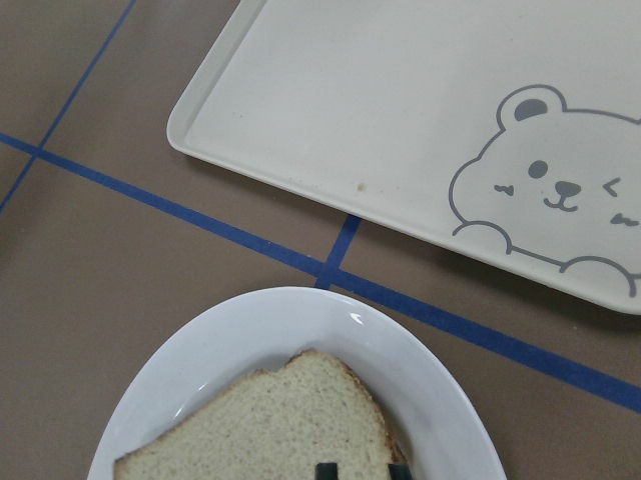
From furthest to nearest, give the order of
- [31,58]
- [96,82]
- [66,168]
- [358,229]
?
[31,58] → [96,82] → [66,168] → [358,229]

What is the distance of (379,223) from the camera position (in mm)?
268

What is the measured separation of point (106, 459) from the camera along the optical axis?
26.0 centimetres

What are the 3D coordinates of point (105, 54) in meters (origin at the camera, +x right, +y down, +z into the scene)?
(-0.239, -0.205, 0.512)

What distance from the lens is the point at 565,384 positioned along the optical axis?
0.668 feet

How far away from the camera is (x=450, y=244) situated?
0.242 metres

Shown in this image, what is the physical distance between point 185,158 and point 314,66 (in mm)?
128

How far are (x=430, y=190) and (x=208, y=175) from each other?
0.178 metres

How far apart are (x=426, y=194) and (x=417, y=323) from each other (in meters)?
0.075

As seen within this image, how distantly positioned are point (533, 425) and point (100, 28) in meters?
0.592

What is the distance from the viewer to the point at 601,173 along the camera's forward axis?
0.229 metres

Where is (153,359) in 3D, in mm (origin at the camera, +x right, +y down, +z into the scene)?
(-97, 70, 268)

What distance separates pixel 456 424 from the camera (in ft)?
0.618

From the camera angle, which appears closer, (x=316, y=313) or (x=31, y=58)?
(x=316, y=313)

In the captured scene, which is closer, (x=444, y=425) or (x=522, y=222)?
(x=444, y=425)

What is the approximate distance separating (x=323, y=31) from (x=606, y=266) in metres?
0.267

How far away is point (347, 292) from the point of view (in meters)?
0.268

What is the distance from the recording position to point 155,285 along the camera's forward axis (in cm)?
33.9

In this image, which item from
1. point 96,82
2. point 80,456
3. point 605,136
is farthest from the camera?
point 96,82

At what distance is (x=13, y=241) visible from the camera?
17.66 inches

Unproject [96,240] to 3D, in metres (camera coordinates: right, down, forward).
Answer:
(-0.190, 0.002, 0.391)

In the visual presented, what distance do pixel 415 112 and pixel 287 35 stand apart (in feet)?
0.499

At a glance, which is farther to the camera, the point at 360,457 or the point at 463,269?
the point at 463,269
